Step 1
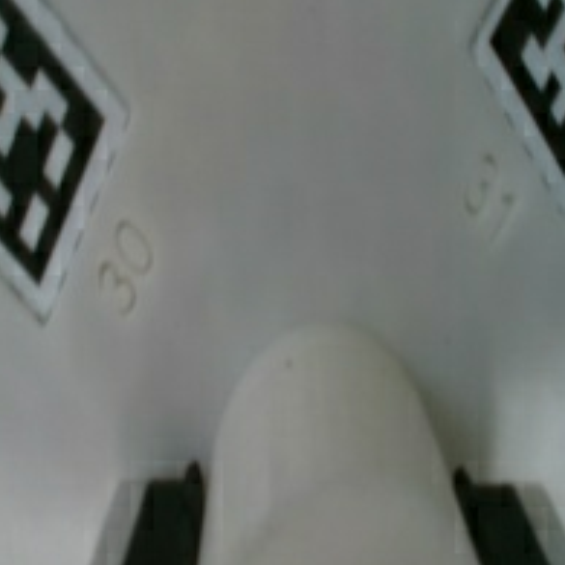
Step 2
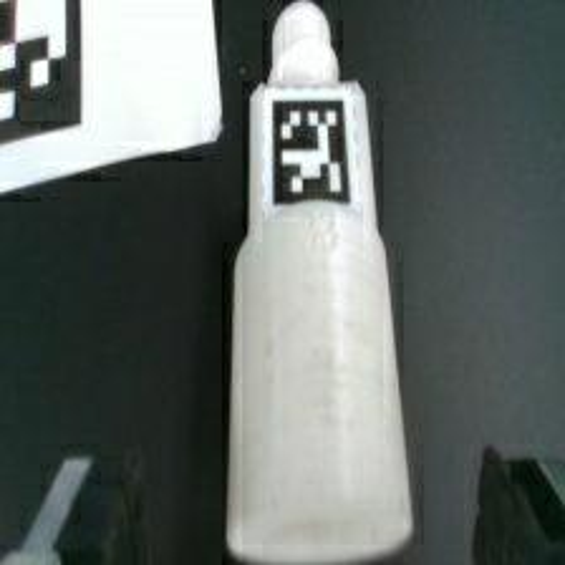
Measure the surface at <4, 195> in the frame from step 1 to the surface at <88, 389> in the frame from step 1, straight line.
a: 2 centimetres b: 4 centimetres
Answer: a: 2 centimetres
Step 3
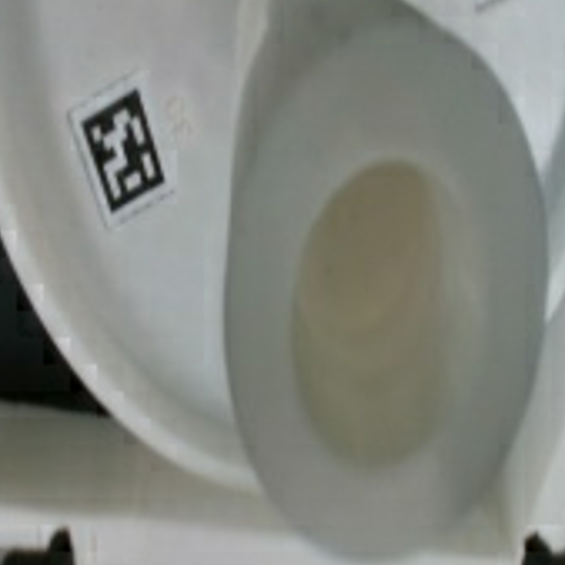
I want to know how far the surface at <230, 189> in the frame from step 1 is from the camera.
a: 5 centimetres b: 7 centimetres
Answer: b: 7 centimetres
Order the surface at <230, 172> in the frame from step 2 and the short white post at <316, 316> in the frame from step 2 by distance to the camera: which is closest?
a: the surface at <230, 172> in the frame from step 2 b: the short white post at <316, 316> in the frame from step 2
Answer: b: the short white post at <316, 316> in the frame from step 2
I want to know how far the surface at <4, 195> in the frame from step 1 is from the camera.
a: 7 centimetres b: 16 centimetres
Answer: a: 7 centimetres
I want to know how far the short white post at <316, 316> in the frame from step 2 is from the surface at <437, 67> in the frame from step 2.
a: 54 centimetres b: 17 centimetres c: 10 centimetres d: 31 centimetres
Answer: c: 10 centimetres
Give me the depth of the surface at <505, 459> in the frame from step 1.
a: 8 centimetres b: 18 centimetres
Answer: a: 8 centimetres
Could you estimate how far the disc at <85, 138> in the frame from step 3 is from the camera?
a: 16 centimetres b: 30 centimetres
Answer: a: 16 centimetres
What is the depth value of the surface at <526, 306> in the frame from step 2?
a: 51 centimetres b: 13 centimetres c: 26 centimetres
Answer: b: 13 centimetres
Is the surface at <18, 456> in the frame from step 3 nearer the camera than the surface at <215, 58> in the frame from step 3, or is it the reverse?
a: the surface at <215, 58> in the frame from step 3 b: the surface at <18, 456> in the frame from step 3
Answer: a: the surface at <215, 58> in the frame from step 3
